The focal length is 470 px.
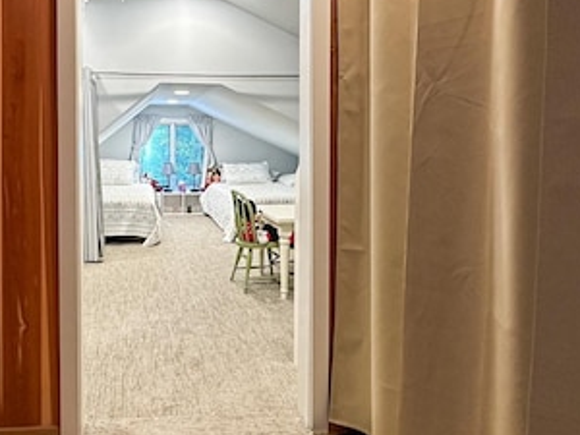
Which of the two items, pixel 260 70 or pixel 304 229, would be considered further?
pixel 260 70

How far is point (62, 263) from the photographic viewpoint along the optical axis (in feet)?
5.09

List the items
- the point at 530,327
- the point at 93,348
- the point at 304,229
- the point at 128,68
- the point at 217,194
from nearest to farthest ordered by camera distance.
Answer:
the point at 530,327 < the point at 304,229 < the point at 93,348 < the point at 128,68 < the point at 217,194

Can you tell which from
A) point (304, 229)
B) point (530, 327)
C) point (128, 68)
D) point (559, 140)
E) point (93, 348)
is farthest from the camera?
point (128, 68)

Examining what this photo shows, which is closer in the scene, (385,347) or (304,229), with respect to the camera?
(385,347)

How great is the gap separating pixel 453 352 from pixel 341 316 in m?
0.55

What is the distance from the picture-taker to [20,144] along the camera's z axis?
1455 mm

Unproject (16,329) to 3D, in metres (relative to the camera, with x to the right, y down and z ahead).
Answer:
(-0.96, 0.39, 1.55)

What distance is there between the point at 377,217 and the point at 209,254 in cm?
365

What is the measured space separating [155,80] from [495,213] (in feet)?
17.9

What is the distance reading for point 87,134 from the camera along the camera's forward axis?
4106 millimetres

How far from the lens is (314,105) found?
1736mm

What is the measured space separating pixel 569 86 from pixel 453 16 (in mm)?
392

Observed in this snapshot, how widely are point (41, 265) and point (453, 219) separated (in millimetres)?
1283

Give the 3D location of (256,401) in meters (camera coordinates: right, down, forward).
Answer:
(-0.18, 0.77, 2.16)

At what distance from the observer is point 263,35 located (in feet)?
18.8

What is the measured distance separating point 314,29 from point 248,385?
1.59m

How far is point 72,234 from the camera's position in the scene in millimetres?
1550

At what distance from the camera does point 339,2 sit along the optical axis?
5.43 ft

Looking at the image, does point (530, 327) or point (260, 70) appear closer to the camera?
point (530, 327)

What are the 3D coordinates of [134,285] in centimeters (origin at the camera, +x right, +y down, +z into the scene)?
(-129, 53, 374)

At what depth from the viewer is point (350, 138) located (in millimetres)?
1696

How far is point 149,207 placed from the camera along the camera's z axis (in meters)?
5.27
